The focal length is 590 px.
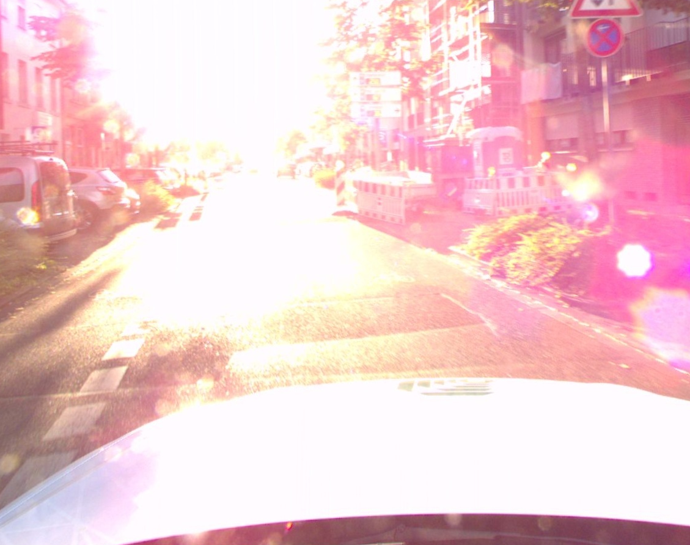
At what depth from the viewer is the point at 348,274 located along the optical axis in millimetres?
8317

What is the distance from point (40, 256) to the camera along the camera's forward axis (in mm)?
9279

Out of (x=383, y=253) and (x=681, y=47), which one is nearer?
(x=383, y=253)

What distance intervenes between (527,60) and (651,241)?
629 inches

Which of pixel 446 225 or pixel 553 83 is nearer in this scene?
pixel 446 225

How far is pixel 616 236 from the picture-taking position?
23.0 feet

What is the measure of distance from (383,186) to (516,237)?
6.56 metres

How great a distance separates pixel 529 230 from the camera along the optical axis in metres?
7.42

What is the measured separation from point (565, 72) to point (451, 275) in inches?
488

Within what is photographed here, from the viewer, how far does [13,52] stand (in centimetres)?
2720

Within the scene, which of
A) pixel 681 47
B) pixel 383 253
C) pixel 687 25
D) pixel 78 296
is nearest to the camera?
pixel 78 296

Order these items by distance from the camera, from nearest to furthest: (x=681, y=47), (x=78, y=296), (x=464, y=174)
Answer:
(x=78, y=296)
(x=681, y=47)
(x=464, y=174)

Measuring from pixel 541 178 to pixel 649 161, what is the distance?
3491 millimetres

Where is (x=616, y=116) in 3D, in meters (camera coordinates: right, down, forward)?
(8.06, -4.42, 16.05)

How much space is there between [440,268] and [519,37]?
15744 mm

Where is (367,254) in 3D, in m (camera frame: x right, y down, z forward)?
(0.43, -0.30, 9.93)

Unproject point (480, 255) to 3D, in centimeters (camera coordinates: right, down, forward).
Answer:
(203, -23, 861)

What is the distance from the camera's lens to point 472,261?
869 centimetres

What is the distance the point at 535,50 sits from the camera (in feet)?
65.1

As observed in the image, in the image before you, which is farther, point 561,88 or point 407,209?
point 561,88

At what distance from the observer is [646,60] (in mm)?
14366

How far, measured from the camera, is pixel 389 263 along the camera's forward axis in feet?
29.7

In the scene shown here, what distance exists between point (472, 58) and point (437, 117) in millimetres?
11854
